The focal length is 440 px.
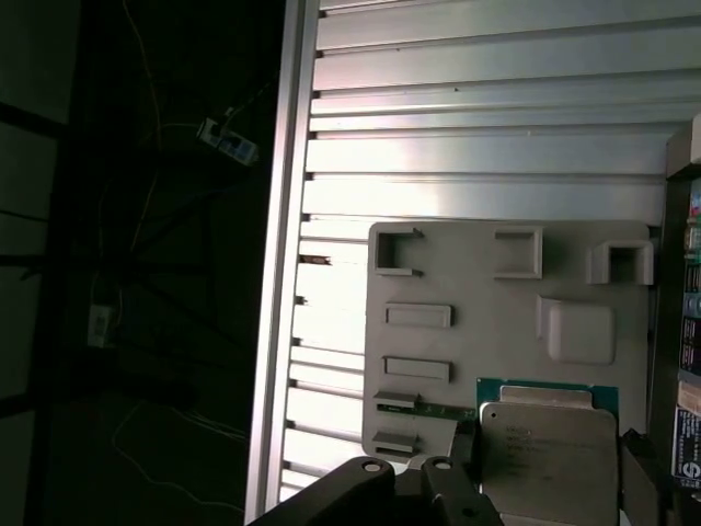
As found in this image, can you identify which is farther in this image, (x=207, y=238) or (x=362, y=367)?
(x=207, y=238)

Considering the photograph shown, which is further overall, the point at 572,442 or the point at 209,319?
the point at 209,319

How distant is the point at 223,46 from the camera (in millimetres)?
1409

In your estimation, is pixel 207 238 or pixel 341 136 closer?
pixel 341 136

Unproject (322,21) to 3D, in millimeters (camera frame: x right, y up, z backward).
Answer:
(-23, 219, -377)

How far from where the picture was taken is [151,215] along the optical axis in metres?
1.48

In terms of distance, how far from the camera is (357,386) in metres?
0.36

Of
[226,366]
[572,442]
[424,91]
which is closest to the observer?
[572,442]

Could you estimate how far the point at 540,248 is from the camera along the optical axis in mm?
285

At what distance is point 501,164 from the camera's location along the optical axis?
1.077ft

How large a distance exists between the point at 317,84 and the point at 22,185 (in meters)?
1.53

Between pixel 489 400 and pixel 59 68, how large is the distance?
1796 millimetres

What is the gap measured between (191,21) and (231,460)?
145.1 centimetres

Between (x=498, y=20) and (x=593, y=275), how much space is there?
0.21m

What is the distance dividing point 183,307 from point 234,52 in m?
0.85

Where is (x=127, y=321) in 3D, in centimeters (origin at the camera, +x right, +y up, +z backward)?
(-76.6, -17.4, -149.7)

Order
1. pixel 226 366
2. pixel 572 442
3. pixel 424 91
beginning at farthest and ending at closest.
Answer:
1. pixel 226 366
2. pixel 424 91
3. pixel 572 442

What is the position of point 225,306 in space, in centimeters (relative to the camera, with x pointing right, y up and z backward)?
(-39.3, -11.1, -138.0)

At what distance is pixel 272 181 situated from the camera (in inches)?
15.05

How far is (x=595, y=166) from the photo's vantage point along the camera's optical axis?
0.31 meters

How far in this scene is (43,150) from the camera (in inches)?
59.48

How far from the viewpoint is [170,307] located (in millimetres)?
1444

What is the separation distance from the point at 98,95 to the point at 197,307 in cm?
87.8
